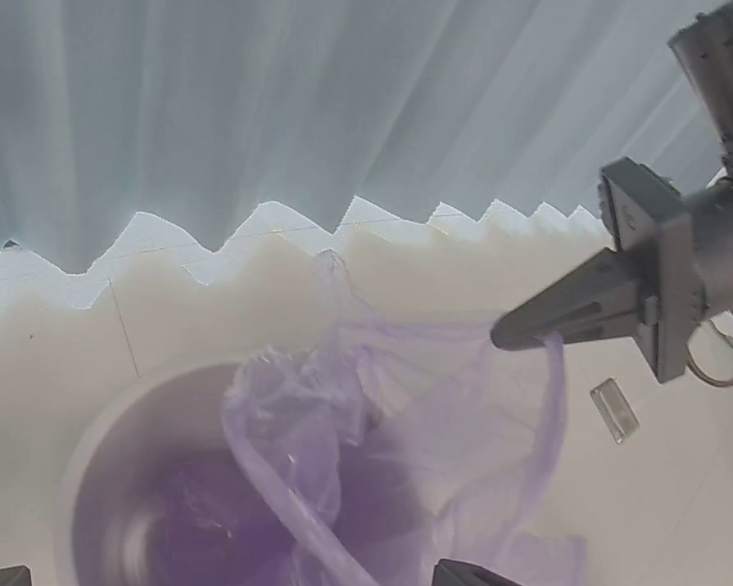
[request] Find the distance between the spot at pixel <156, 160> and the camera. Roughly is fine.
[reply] 51 centimeters
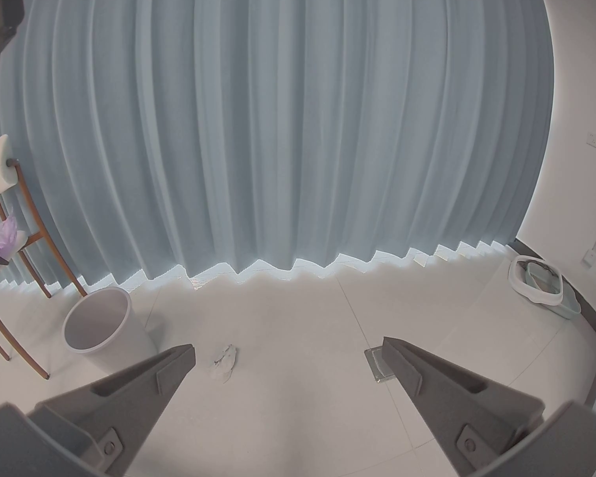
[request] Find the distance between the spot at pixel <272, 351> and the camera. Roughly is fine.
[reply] 59 centimeters
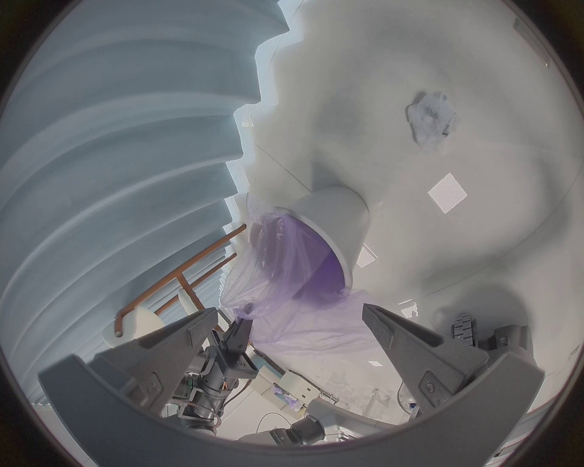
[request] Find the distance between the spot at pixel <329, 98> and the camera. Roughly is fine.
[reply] 30 centimeters
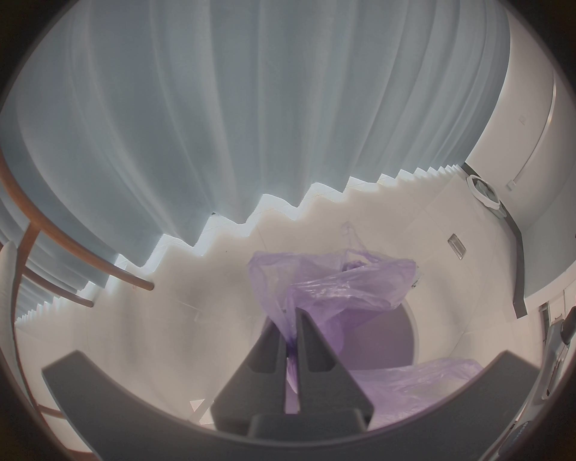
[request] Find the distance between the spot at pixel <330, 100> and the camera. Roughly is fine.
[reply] 36 centimeters
